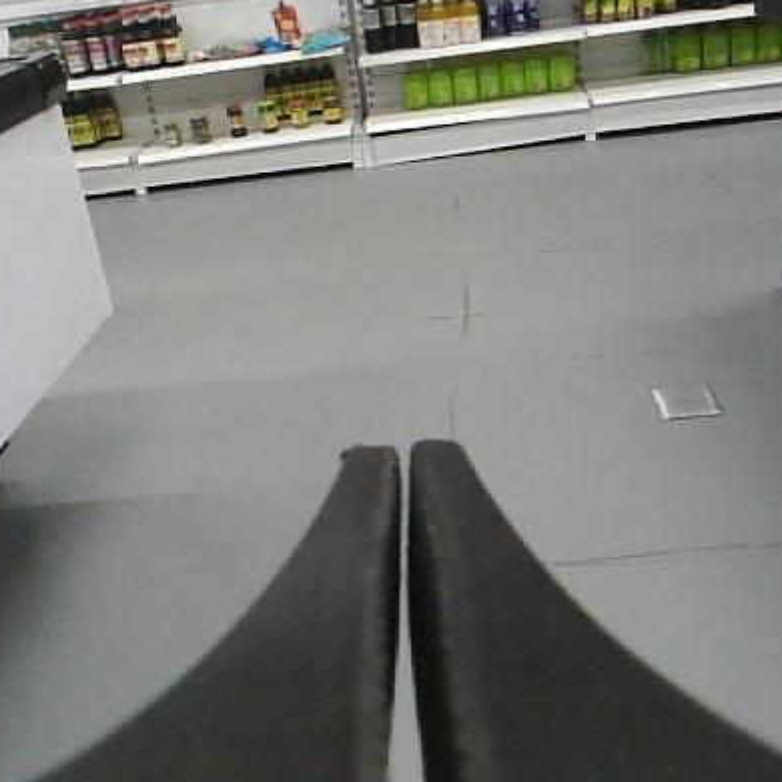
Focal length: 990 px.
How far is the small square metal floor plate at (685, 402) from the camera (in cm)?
196.3
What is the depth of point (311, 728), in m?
0.063
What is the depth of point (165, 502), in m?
1.910
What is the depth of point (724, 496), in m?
1.694
